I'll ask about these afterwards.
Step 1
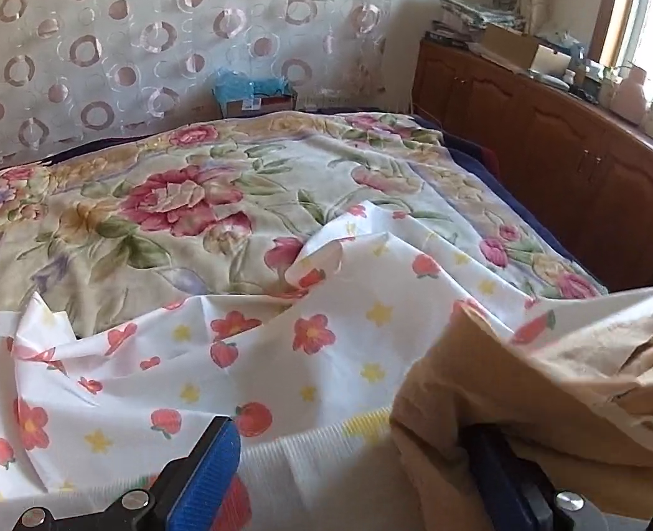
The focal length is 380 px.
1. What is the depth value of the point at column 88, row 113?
133.5 centimeters
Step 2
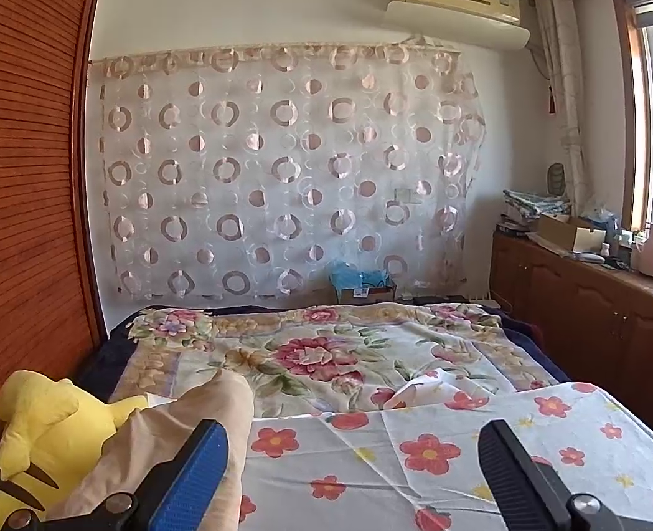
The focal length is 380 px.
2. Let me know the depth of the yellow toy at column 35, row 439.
39.0 centimeters
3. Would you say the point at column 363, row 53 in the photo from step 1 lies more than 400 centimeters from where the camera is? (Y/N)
N
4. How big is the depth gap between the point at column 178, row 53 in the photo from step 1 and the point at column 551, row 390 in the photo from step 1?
128.3 centimeters
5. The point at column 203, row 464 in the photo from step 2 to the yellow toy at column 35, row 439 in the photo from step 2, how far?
52.4 centimeters
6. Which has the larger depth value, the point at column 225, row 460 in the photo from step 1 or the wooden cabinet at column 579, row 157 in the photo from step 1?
the wooden cabinet at column 579, row 157 in the photo from step 1
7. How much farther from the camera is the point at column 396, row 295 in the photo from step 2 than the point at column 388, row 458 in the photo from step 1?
202.9 centimeters
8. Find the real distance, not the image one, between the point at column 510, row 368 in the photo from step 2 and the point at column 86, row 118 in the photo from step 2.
237.9 centimeters
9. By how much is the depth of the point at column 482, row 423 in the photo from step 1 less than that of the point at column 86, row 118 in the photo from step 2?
168.7 centimeters
